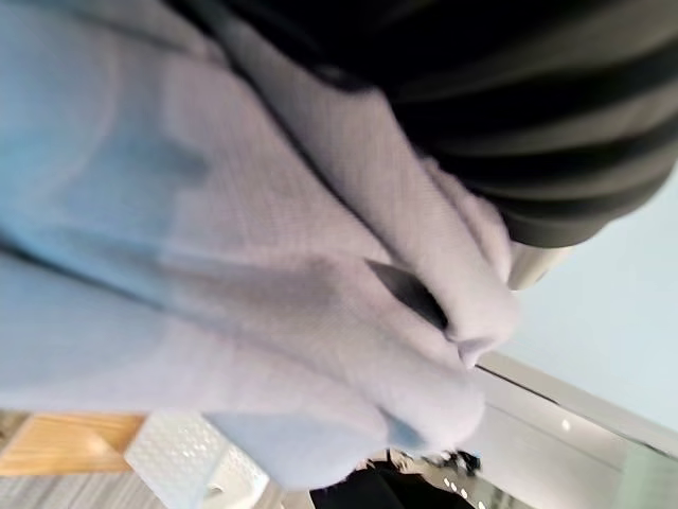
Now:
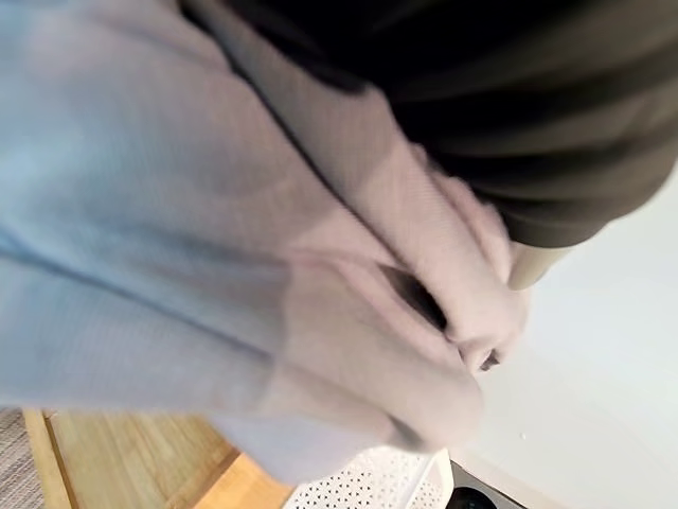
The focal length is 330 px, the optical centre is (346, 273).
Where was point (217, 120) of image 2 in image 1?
moved
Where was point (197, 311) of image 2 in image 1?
moved
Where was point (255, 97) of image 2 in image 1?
moved
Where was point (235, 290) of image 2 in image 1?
moved
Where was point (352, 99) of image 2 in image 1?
moved
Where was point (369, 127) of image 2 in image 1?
moved
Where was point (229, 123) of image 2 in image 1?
moved
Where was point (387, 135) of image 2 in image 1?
moved
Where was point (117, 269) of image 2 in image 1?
moved
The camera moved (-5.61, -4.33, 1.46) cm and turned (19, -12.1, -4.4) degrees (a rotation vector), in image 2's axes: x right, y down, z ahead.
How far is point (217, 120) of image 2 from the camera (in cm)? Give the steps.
Same point in image 1: it moved, so can't triangulate
Depth by eye ≈ 5.4 cm
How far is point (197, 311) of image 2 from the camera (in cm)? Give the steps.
Same point in image 1: it moved, so can't triangulate
Depth by eye ≈ 6.0 cm
